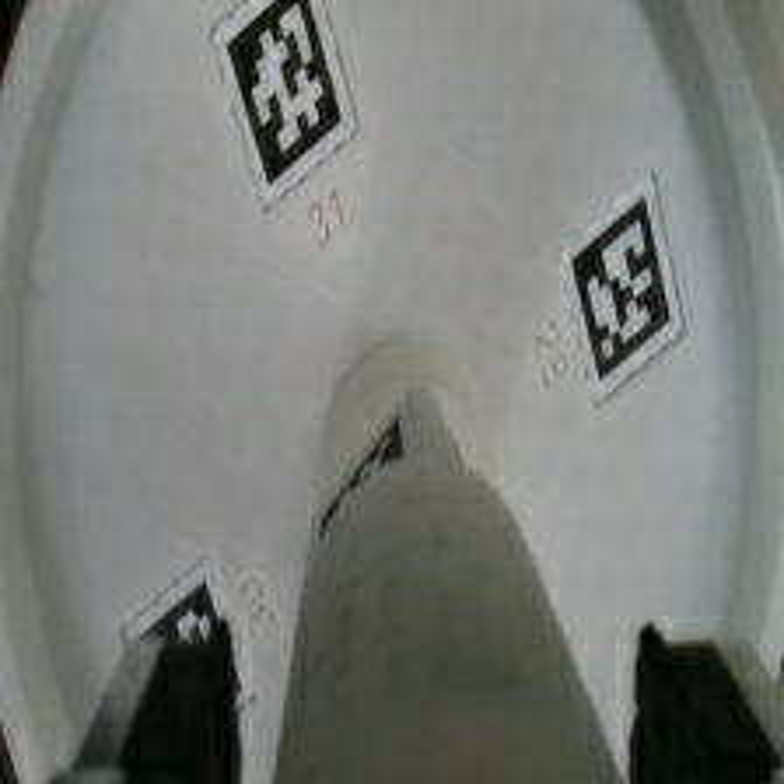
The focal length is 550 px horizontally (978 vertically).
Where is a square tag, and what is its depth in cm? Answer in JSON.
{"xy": [617, 278], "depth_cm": 14.0}
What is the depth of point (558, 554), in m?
0.149
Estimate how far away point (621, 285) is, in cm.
14.0
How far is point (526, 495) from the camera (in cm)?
14.6
